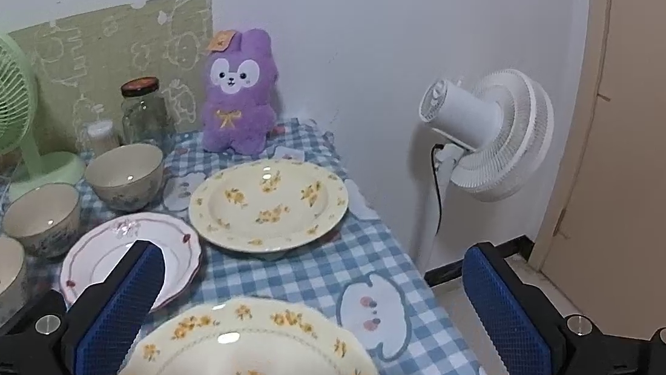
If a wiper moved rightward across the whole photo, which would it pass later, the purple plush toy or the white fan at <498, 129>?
the white fan

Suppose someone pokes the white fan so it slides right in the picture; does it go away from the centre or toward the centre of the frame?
away from the centre

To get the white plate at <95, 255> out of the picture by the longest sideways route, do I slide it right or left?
right

